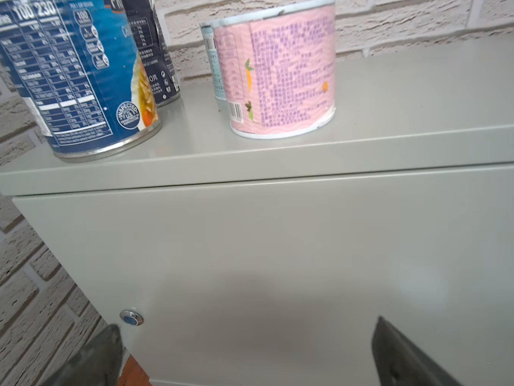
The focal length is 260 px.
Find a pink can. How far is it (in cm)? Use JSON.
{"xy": [276, 46], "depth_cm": 13.3}
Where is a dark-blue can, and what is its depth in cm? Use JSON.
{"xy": [44, 2], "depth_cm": 13.8}
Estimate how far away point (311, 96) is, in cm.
14.9
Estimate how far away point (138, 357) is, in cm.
34.1
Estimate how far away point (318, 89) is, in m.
0.149
